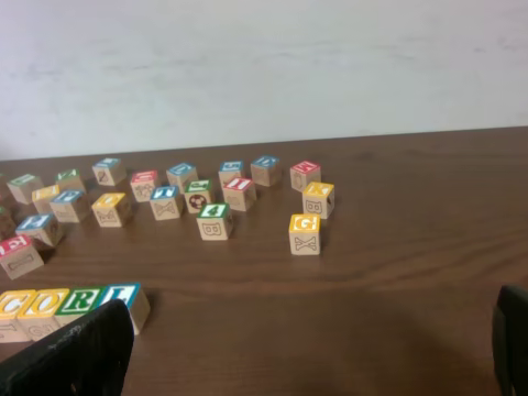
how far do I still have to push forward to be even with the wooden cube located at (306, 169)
approx. 14.1 inches
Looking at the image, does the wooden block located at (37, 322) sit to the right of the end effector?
no
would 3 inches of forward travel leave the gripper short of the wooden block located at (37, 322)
yes
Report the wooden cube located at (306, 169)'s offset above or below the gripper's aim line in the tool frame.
down 3.5 inches
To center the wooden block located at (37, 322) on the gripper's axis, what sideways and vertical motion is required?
left 8.4 inches; down 5.4 inches
